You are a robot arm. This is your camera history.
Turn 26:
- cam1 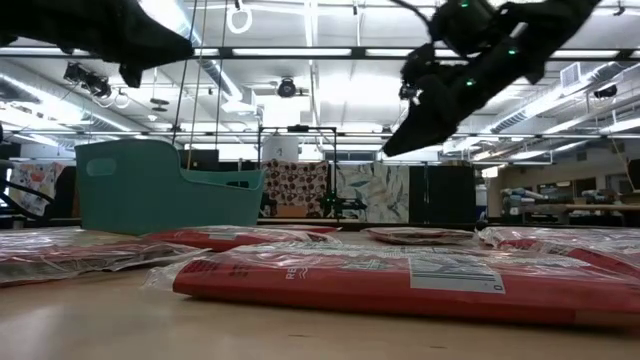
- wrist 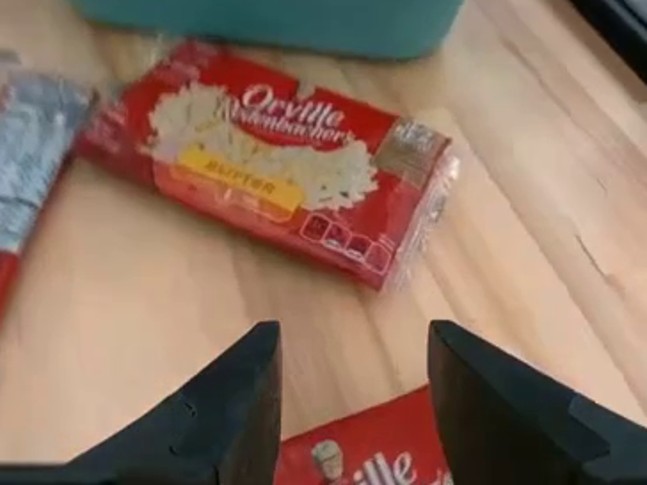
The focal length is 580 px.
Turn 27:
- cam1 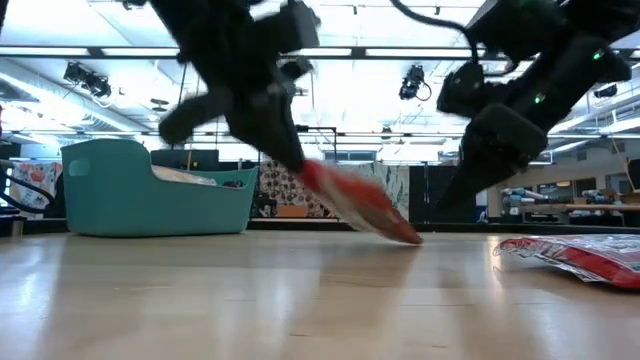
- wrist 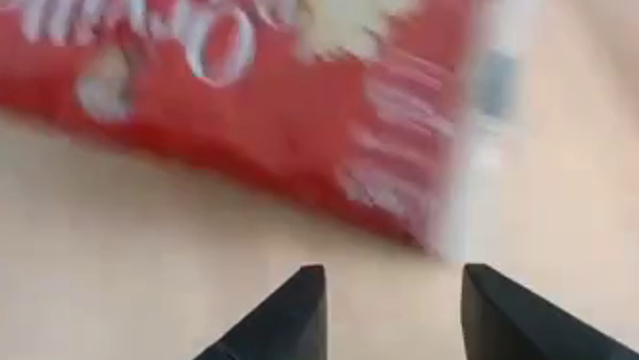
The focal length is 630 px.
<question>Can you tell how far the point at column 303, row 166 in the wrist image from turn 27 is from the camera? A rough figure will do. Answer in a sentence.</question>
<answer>The point at column 303, row 166 in the wrist image from turn 27 appears at a camera distance of 6 inches.</answer>
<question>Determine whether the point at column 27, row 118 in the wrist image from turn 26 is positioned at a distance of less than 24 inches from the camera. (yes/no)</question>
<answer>Yes</answer>
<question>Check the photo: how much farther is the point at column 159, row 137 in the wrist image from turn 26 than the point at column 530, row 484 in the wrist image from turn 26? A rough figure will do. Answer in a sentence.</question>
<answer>The point at column 159, row 137 in the wrist image from turn 26 is more remote from the camera than the point at column 530, row 484 in the wrist image from turn 26 by 8 inches.</answer>
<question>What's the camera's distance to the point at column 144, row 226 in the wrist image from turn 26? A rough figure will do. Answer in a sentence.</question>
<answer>The distance between the lens and the point at column 144, row 226 in the wrist image from turn 26 is 10 inches.</answer>
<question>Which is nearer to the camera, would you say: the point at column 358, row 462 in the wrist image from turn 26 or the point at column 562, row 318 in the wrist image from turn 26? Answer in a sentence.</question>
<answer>Of the point at column 562, row 318 in the wrist image from turn 26 and the point at column 358, row 462 in the wrist image from turn 26, the one nearer the lens is the point at column 358, row 462 in the wrist image from turn 26.</answer>
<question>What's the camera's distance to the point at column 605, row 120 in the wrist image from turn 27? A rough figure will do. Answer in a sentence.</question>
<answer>The camera depth at the point at column 605, row 120 in the wrist image from turn 27 is 7 inches.</answer>
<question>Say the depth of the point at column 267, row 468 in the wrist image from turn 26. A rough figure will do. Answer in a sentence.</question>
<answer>The depth of the point at column 267, row 468 in the wrist image from turn 26 is 3 inches.</answer>
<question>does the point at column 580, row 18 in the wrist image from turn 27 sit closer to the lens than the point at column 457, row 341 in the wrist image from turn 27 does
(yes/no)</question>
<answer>No</answer>
